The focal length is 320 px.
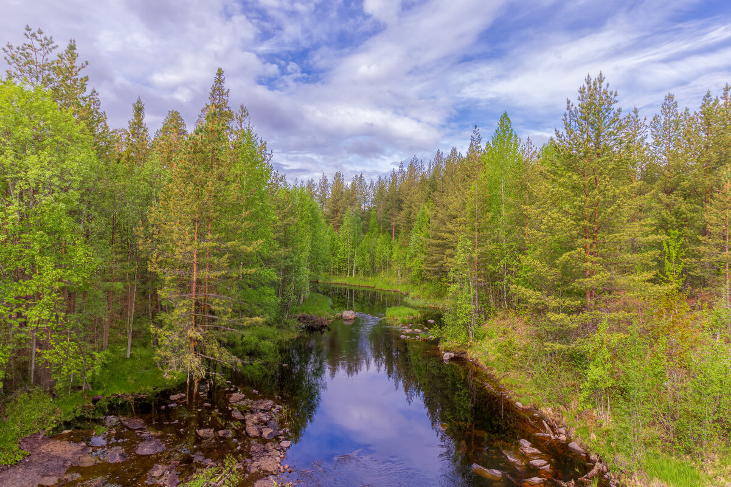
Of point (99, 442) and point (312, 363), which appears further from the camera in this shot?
point (312, 363)

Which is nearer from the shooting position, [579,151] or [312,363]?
[579,151]

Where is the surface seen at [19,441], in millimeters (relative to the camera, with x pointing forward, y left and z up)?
(13461, 14395, -8229)

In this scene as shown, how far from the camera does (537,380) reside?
2056 centimetres

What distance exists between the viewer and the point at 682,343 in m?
14.4

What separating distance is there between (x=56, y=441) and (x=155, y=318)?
900 centimetres

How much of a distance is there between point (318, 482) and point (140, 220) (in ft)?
62.4

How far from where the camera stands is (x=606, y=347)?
16.6m

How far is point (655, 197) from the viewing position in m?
29.4

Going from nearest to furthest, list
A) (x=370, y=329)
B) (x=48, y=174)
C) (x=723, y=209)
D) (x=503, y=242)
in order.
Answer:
(x=48, y=174) → (x=723, y=209) → (x=503, y=242) → (x=370, y=329)

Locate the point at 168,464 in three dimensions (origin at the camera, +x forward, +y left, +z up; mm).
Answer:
(13242, 8058, -9042)

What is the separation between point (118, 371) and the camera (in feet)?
66.4

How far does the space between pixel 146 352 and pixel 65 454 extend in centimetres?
982

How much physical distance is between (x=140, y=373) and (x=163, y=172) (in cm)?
1369

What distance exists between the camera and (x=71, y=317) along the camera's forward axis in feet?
54.9

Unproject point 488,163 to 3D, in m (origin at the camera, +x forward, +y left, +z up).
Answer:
(35.97, -13.70, 8.93)

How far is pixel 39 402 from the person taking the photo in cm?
1518

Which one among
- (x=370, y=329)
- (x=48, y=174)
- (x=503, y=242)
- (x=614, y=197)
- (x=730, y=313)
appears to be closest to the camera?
(x=730, y=313)

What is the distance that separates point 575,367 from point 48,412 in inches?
1087

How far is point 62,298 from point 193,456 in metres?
9.18

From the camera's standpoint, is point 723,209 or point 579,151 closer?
point 579,151

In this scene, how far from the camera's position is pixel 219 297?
790 inches

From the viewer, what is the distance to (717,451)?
1127cm
